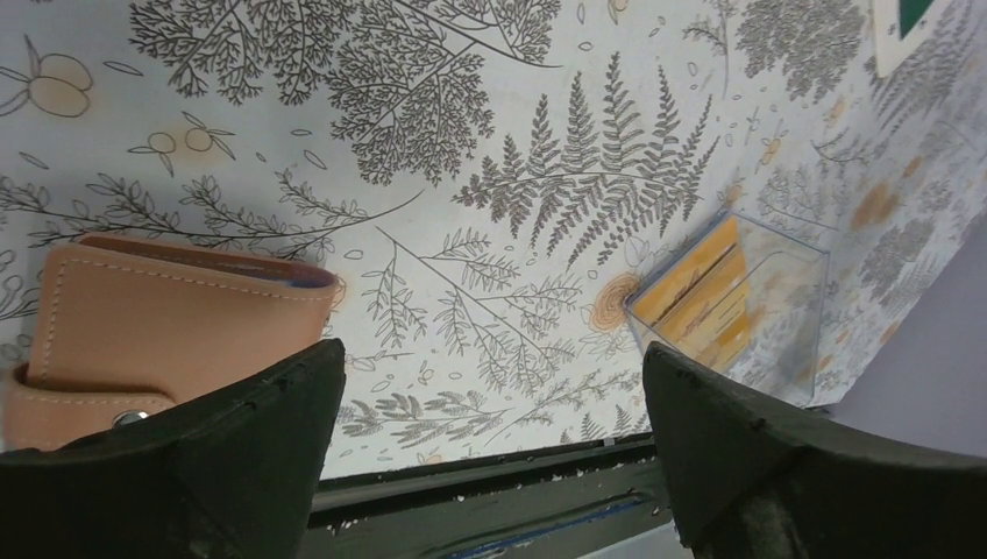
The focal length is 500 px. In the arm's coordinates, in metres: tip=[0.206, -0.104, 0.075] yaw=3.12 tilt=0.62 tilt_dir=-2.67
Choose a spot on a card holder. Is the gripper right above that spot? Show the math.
Card holder: at (169, 317)
Where the gripper would land: (399, 251)
Error right in the picture ≈ -0.079 m
Error up in the picture ≈ 0.008 m, ignoring height (the point only appears below the landing spot because of the viewpoint)
Picture right, in the arm's axes = (cos(yaw), sin(yaw)) = (cos(3.12), sin(3.12)) = (-1.000, 0.022)
Picture up, in the arm's axes = (-sin(yaw), cos(yaw)) = (-0.022, -1.000)
Move = error right × picture right + error up × picture up = -0.079 × (-1.000, 0.022) + 0.008 × (-0.022, -1.000) = (0.079, -0.010) m
New position = tip + move = (0.206, -0.104) + (0.079, -0.010) = (0.285, -0.114) m
Length of the move = √(0.079² + (-0.010)²) = 0.080 m
Lined up (within 0.02 m)? 0.080 ≥ 0.02, so no
